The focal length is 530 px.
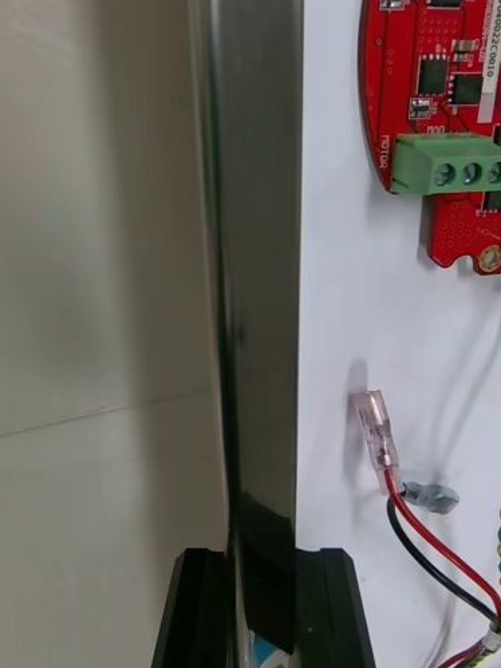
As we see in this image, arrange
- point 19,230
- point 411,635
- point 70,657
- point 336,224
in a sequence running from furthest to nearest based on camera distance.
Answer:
1. point 411,635
2. point 70,657
3. point 336,224
4. point 19,230

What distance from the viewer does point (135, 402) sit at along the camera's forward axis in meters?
0.126

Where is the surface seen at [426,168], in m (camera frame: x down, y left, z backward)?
(-0.037, -0.039, -0.115)

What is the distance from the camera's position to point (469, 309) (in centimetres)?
14.8

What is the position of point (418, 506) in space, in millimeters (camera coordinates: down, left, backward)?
(57, -56, -177)

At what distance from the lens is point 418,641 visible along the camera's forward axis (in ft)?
0.705

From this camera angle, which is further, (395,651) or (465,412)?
(395,651)

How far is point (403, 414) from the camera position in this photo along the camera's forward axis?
0.158 meters

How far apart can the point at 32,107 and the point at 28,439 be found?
70mm

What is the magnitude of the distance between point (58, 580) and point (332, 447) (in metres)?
0.081

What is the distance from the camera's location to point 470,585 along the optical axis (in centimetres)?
20.9

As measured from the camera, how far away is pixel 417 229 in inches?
5.17

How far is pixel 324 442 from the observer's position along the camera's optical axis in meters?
0.152

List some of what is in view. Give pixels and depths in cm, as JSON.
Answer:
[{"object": "circuit board", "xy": [470, 55], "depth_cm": 11.7}]

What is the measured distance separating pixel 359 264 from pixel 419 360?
3.9 centimetres

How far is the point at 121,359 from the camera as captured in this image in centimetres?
12.0

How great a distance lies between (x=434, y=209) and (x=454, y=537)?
0.126 m

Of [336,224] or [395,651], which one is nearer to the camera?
[336,224]
